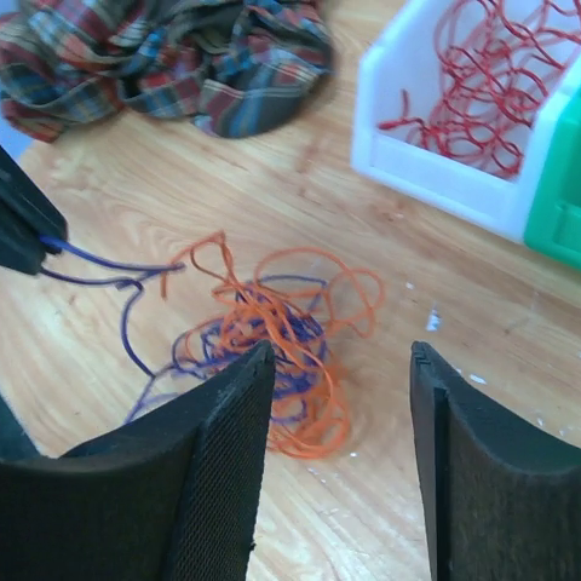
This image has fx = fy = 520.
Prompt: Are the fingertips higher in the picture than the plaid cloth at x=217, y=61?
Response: No.

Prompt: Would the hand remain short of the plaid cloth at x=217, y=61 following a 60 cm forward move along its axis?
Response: No.

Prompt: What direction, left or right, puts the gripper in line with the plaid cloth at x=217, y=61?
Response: The plaid cloth at x=217, y=61? left.

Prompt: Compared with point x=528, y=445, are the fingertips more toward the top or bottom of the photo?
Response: The fingertips are closer to the top edge than point x=528, y=445.

